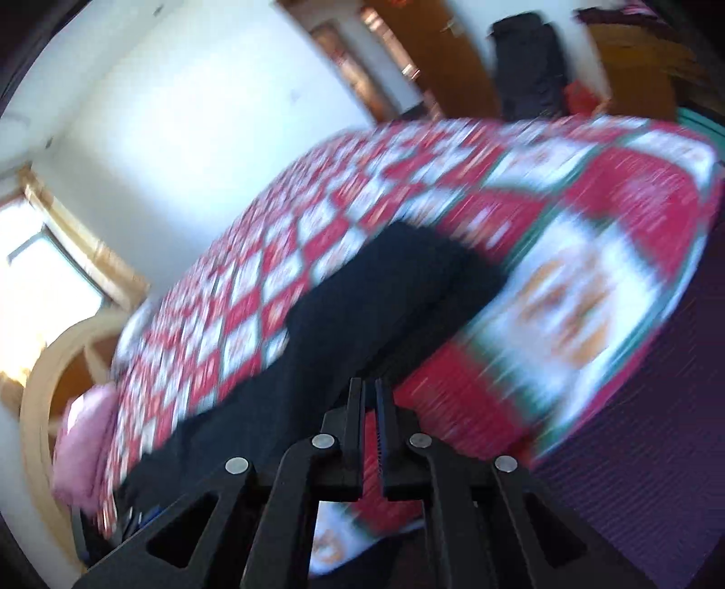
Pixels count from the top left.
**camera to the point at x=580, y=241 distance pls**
The depth at the point at x=580, y=241 is 9.8cm.

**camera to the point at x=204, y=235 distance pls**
The depth at the point at x=204, y=235 is 217.3cm.

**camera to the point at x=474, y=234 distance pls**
The depth at the point at x=474, y=234 is 16.6cm.

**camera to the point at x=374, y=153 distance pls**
The depth at the point at x=374, y=153 is 60.4cm.

